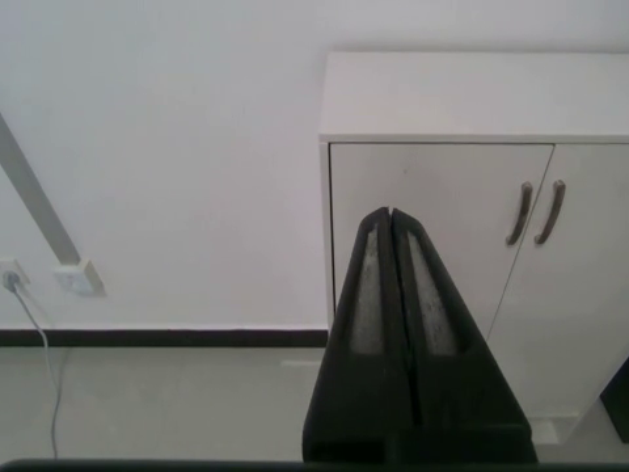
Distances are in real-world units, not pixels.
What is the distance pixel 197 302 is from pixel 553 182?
32.62 inches

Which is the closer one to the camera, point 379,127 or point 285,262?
point 379,127

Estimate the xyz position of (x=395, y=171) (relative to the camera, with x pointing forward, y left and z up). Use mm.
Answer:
(466, -88, 71)

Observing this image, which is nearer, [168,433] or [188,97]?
[188,97]

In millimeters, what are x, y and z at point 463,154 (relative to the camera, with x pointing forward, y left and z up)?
(450, -159, 88)

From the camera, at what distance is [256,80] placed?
70.2 cm

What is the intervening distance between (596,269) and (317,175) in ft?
1.572

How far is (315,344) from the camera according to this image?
1.118 meters

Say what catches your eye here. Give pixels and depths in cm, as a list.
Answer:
- cabinet handles (552, 213): 49.0 cm

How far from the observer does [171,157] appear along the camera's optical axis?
79.9cm

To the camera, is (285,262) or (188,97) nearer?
(188,97)

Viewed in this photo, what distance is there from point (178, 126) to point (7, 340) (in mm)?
830

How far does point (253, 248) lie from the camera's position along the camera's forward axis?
929 mm

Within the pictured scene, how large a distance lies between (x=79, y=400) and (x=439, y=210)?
101.2 centimetres

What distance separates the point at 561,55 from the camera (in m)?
0.634

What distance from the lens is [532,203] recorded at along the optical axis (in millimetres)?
493

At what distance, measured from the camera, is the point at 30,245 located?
3.138 ft

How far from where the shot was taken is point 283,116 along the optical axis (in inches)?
28.85
